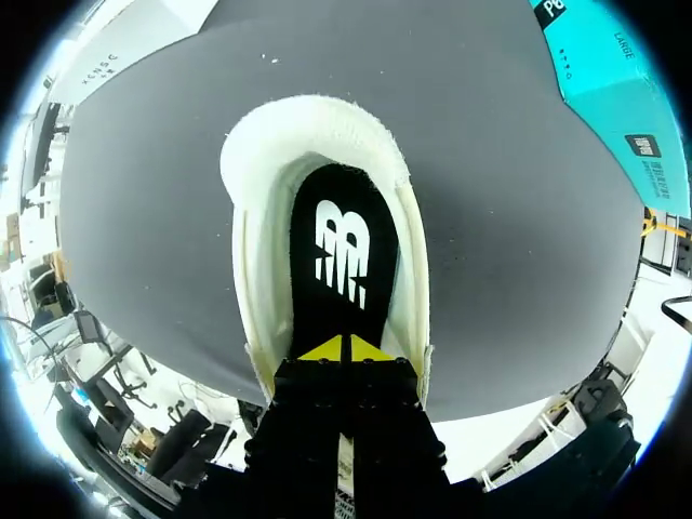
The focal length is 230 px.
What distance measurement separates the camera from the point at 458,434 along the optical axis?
123.5cm

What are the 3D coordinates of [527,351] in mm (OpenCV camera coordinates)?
(211, 114, 189)

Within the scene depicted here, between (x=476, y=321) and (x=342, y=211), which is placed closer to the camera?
(x=342, y=211)

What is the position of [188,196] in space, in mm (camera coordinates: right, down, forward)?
(-136, -50, 157)

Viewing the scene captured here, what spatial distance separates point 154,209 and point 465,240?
28.1cm

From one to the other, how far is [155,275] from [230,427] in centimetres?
188.8

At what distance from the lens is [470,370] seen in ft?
0.632

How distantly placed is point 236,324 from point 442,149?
0.225m

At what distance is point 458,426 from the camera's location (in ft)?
3.953

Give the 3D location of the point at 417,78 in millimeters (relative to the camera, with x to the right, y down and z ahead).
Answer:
(54, -136, 132)

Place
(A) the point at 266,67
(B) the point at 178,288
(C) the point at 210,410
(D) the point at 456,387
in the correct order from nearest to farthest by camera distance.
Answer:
(A) the point at 266,67 < (B) the point at 178,288 < (D) the point at 456,387 < (C) the point at 210,410

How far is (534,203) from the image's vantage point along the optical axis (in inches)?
5.93

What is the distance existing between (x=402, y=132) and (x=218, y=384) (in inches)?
12.39

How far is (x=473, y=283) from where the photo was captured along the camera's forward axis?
0.555 ft

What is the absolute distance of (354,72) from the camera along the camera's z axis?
133 millimetres

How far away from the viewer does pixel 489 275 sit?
167 mm

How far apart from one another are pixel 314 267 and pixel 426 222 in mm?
90

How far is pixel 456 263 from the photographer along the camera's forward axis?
6.51 inches

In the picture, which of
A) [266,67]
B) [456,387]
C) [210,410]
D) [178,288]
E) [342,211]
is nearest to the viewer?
[342,211]

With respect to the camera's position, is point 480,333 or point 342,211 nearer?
point 342,211

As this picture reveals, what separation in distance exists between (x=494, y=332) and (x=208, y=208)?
282 millimetres

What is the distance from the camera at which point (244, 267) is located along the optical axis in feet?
0.285

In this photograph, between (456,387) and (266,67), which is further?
(456,387)
